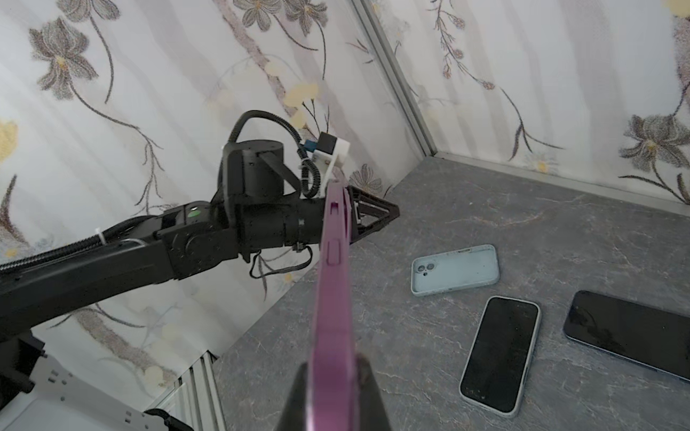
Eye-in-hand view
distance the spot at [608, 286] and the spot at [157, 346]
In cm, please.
83.5 cm
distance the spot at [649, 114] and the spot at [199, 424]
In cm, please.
88.9 cm
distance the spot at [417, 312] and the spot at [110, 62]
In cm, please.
68.3 cm
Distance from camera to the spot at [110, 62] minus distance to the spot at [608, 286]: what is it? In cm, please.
9.9 cm
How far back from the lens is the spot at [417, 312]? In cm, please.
64.3 cm
